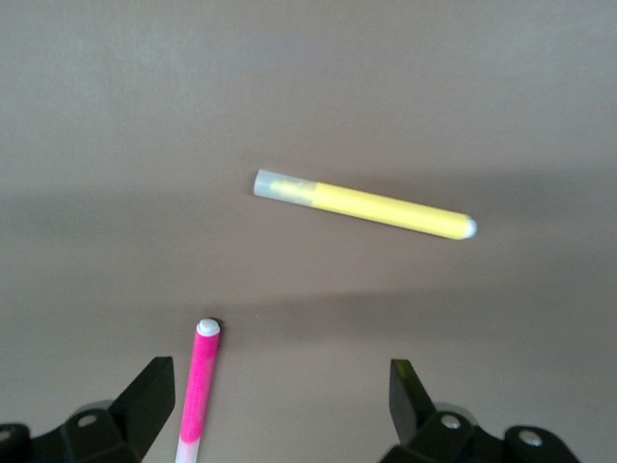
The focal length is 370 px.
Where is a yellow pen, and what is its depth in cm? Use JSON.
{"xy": [318, 195], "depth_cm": 21.9}
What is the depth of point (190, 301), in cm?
24.9
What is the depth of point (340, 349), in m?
0.255
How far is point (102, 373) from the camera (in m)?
0.267
